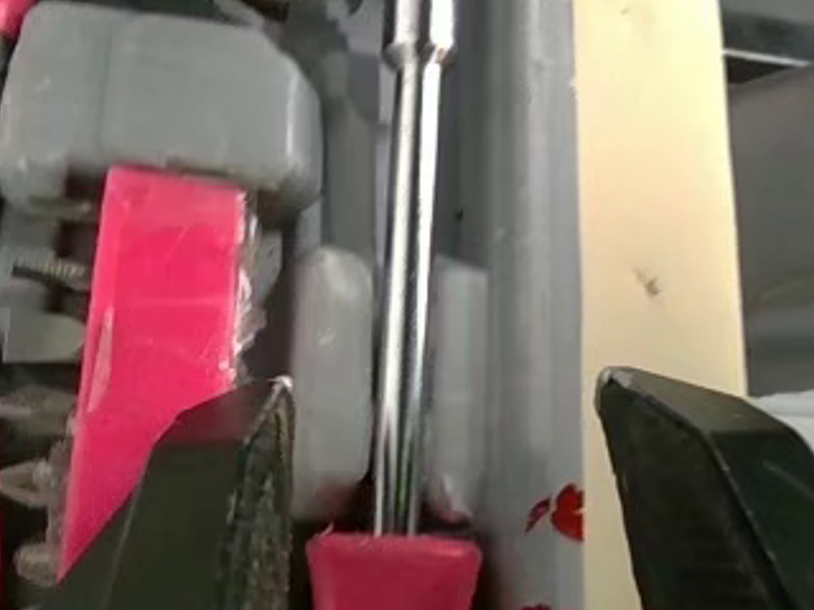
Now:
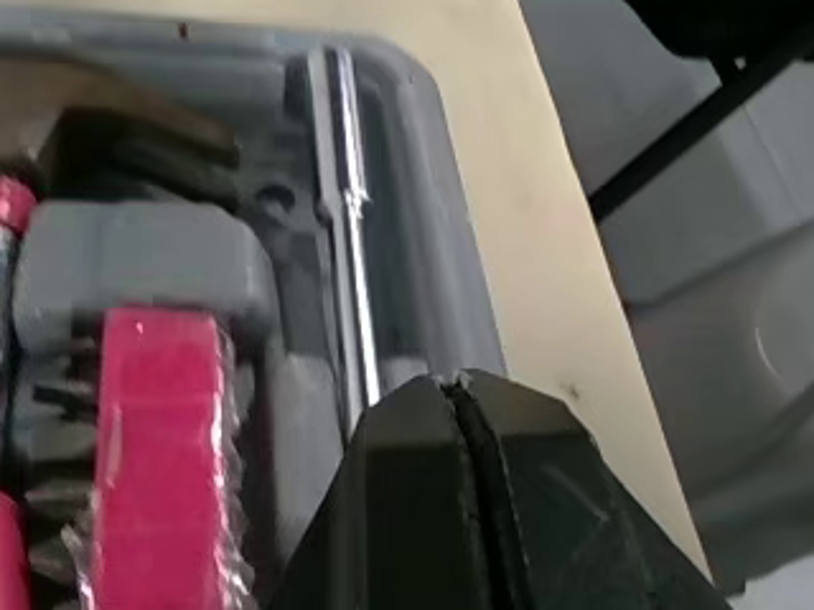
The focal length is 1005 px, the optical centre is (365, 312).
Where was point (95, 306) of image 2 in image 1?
[95, 158]
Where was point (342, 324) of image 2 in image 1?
[395, 212]
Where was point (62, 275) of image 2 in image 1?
[57, 112]
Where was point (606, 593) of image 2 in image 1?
on the gripper
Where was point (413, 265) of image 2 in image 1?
[494, 140]
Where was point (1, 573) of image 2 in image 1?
out of view
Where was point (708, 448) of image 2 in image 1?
[776, 267]
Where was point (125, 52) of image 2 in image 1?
out of view
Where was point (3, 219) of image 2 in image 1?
out of view
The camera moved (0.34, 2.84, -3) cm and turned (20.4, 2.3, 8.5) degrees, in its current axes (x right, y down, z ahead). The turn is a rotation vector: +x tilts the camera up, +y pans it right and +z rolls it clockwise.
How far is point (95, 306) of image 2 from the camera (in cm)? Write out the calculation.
In image 1: (95, 158)
Lens distortion: small
Without the rotation = (95, 158) rotated by (-20.4, -2.3, -8.5) degrees = (53, 565)
Disparity in y = 565 - 306 = 259 px
Pixels from centre = 565 - 312 = 253 px
Depth = (focal length * move down - pixels from centre * move ahead) / disparity = (1005 * 2.84 - 253 * (-3)) / 259 = (2854.2 - (-759)) / 259 = 3613.2 / 259 = 14.0 cm
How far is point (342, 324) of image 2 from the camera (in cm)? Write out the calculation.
In image 1: (395, 212)
Lens distortion: small
Without the rotation = (395, 212) rotated by (-20.4, -2.3, -8.5) degrees = (366, 574)
Disparity in y = 574 - 324 = 250 px
Pixels from centre = 574 - 312 = 262 px
Depth = (focal length * move down - pixels from centre * move ahead) / disparity = (1005 * 2.84 - 262 * (-3)) / 250 = (2854.2 - (-786)) / 250 = 3640.2 / 250 = 14.6 cm
